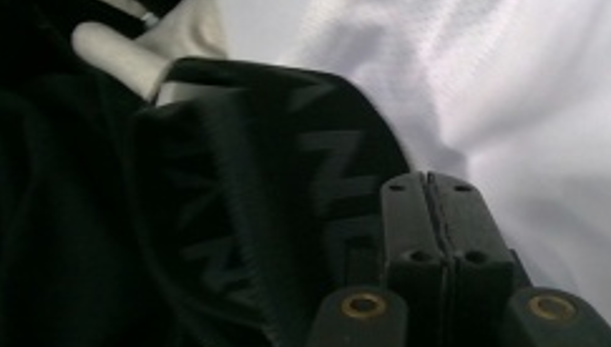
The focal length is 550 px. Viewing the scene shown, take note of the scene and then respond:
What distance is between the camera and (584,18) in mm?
123

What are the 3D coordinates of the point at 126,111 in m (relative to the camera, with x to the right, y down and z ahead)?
(-0.101, -0.035, 0.329)

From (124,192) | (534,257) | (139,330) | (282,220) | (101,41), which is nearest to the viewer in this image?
(282,220)

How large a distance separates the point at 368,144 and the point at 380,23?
1.70 inches

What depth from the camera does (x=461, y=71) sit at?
0.459 feet

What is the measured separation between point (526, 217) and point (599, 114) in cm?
2.9

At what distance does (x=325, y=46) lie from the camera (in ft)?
0.52

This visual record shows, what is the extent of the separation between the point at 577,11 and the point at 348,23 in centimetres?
5.9

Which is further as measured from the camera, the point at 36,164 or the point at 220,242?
the point at 36,164

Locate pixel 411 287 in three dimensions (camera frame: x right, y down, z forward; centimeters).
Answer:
(1.4, 1.5, 7.1)

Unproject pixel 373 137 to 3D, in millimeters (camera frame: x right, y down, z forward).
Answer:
(15, -8, 120)

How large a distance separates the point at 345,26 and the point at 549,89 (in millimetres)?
57

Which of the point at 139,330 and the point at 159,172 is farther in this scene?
the point at 139,330

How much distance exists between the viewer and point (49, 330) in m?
0.27

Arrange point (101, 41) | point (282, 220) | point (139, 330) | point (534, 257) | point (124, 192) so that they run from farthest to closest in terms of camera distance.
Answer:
point (101, 41) → point (124, 192) → point (139, 330) → point (534, 257) → point (282, 220)

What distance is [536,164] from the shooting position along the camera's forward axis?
12.6 centimetres

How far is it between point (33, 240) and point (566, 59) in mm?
257

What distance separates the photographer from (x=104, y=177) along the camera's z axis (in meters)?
0.30

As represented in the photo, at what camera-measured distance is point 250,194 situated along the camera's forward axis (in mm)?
101

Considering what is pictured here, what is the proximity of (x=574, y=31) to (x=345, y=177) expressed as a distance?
68 mm

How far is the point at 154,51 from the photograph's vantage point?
35.5cm

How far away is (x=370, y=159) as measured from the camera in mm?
116

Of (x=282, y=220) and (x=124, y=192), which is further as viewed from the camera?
(x=124, y=192)
